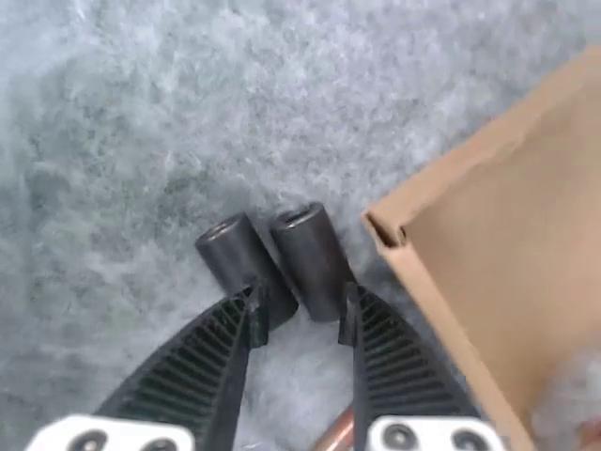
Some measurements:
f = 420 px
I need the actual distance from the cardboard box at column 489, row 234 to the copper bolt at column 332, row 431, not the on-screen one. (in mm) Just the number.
86
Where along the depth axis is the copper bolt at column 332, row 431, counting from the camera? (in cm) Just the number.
14.8
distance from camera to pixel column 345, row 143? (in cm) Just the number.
13.1
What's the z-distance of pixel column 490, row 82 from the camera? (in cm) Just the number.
13.1
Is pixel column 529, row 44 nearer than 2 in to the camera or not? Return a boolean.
false
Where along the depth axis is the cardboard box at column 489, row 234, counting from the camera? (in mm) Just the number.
140
